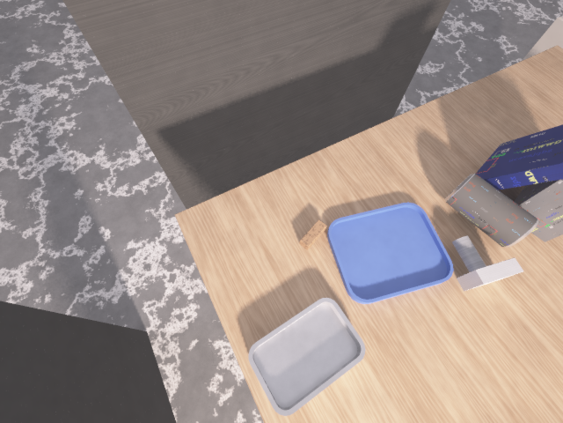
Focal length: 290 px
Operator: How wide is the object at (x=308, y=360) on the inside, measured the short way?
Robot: About 3.3 in.
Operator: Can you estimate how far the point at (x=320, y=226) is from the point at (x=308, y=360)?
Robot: About 8.1 in.
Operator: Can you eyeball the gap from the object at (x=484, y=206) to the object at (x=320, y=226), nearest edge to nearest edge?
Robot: About 8.6 in.
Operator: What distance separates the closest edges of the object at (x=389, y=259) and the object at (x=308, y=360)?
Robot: About 1.2 in.
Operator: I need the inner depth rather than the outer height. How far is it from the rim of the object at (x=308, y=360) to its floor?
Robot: About 0.8 in.
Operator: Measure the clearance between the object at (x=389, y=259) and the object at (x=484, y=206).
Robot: About 1.7 in.
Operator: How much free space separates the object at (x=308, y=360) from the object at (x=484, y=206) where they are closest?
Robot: About 10.8 in.
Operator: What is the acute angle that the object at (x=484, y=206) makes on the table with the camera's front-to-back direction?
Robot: About 44°.
